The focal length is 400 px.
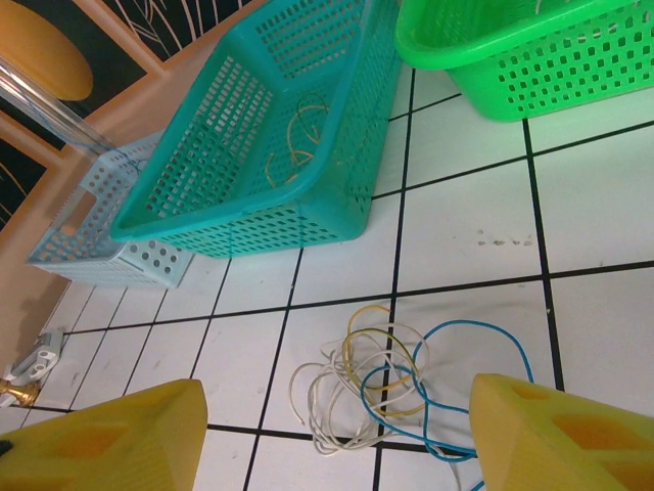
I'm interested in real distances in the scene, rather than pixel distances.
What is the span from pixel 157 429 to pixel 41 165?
33.49 inches

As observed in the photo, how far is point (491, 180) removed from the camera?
29.8cm

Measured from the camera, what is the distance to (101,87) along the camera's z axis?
70.2cm

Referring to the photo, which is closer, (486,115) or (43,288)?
(486,115)

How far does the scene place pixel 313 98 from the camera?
0.516 metres

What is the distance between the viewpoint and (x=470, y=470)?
208mm

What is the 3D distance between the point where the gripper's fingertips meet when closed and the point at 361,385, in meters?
0.163

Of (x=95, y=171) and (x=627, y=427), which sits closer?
(x=627, y=427)

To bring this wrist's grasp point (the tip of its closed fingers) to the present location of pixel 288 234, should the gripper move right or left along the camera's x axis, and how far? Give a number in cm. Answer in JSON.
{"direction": "left", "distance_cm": 3.4}

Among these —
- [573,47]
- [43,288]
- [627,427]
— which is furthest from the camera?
[43,288]

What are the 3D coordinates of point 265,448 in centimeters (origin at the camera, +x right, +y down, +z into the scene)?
(-4.4, 14.1, 28.4)

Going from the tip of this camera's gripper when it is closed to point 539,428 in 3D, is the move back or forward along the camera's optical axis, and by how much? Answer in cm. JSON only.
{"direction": "back", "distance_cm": 2.8}

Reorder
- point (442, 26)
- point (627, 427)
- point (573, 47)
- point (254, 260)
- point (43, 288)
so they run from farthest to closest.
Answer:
point (43, 288) → point (254, 260) → point (442, 26) → point (573, 47) → point (627, 427)

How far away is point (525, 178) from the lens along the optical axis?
282 mm

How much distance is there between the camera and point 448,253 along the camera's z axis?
0.286 metres

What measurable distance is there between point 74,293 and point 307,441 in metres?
0.538

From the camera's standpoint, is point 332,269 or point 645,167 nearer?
point 645,167

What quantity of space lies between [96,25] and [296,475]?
67.5 centimetres

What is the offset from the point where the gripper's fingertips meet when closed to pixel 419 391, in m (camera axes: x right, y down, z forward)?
(0.053, 0.050, 0.147)

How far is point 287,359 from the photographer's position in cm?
31.7

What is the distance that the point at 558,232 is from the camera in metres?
0.249

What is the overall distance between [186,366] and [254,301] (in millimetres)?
92

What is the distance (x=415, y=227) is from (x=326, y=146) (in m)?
0.106

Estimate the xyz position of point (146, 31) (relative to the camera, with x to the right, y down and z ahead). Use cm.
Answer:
(-26.8, -32.5, 59.5)

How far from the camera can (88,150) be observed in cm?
79.9

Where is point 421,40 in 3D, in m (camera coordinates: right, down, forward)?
(0.069, -0.152, 0.291)

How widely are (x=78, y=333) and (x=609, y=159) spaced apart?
624 millimetres
